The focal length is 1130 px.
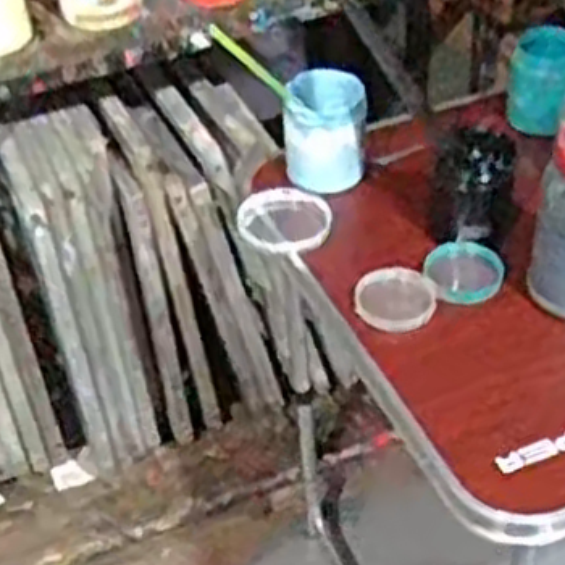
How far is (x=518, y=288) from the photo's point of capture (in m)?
1.148

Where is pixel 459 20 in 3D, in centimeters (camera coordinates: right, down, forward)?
(25.3, -37.2, 164.7)

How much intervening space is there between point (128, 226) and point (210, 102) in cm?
22.3

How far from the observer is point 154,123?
159.1 cm

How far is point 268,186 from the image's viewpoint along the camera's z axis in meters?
1.321

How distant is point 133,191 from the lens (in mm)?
1459

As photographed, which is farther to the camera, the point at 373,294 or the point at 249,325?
the point at 249,325

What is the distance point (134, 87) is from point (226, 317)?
340 millimetres

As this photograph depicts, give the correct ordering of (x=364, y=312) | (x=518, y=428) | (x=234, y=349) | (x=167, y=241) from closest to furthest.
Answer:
(x=518, y=428), (x=364, y=312), (x=167, y=241), (x=234, y=349)

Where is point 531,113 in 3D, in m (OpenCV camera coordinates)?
(0.291, -0.195, 1.329)

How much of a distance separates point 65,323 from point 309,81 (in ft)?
1.676

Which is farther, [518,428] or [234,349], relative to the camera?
[234,349]

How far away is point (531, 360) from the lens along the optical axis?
3.477 feet

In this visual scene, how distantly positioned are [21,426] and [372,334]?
774 mm

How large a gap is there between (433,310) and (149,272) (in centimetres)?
53.7

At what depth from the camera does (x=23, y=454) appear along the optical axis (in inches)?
66.64

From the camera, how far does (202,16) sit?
1426 millimetres

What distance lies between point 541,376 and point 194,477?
0.779 meters

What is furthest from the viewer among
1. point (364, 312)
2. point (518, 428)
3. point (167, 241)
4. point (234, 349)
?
point (234, 349)

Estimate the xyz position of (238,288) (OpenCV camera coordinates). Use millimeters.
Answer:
(-61, 9, 1596)

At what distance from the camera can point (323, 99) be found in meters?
1.227

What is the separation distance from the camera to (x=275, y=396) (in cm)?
169.7
